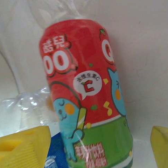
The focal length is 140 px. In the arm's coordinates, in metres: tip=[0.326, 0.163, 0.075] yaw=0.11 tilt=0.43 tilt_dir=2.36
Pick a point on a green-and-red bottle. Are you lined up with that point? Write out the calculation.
Green-and-red bottle: pixel (87, 98)
Going straight down, the gripper lands at: (102, 130)
Offset right in the picture ≈ -0.011 m
Offset up in the picture ≈ 0.022 m
Picture right, in the arm's axes = (cos(yaw), sin(yaw)) = (cos(0.11), sin(0.11)) = (0.994, 0.110)
Picture up, in the arm's axes = (-sin(yaw), cos(yaw)) = (-0.110, 0.994)
Move = offset right · picture right + offset up · picture up = -0.011 · (0.994, 0.110) + 0.022 · (-0.110, 0.994) = (-0.013, 0.021) m
Goal = tip + move = (0.326, 0.163) + (-0.013, 0.021) = (0.313, 0.184) m
Length of the move = √((-0.013)² + 0.021²) = 0.025 m
Lined up (within 0.02 m)? 0.025 ≥ 0.02, so no
